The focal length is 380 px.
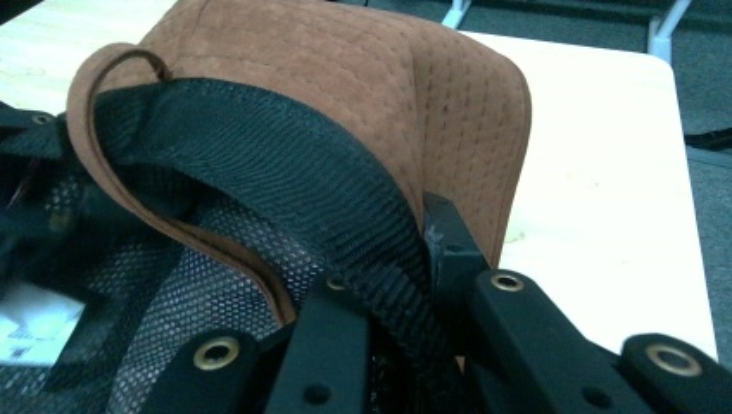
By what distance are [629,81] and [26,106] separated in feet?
2.007

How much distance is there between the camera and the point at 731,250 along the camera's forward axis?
886 millimetres

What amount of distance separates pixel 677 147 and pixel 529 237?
0.514 feet

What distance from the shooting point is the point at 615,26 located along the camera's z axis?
4.941 feet

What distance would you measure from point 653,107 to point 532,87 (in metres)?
0.101

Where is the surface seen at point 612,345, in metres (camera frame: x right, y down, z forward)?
(0.140, 0.079, 0.211)

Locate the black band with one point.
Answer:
(285, 164)

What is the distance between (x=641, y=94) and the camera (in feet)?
1.099

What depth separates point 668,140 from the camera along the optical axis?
0.301m

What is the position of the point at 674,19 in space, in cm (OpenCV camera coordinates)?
(109.3, -66.2, 132.1)

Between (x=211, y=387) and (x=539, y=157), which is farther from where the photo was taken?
(x=539, y=157)

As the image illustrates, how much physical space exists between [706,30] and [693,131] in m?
0.635

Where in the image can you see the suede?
(344, 87)

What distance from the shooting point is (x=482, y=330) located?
6.8 centimetres

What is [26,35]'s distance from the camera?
0.496 meters

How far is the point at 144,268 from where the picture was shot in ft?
0.361

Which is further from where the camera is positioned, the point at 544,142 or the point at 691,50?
the point at 691,50

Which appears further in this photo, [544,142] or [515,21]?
[515,21]

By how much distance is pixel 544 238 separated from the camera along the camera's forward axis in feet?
0.840
